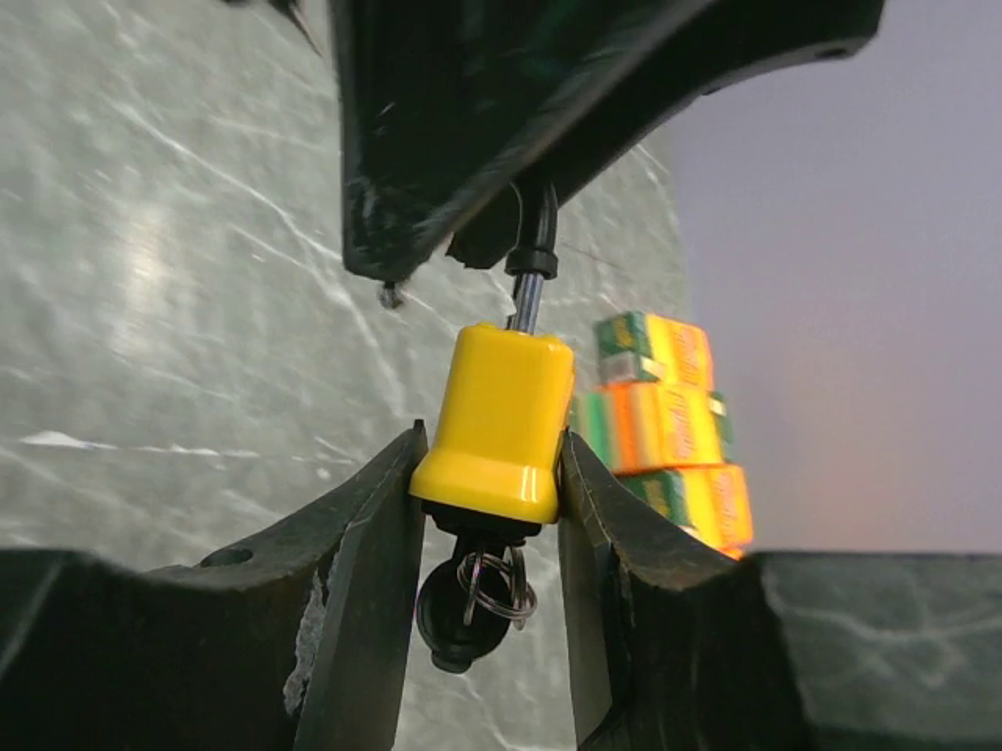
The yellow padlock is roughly 2 centimetres across.
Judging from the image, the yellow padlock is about 3 centimetres long.
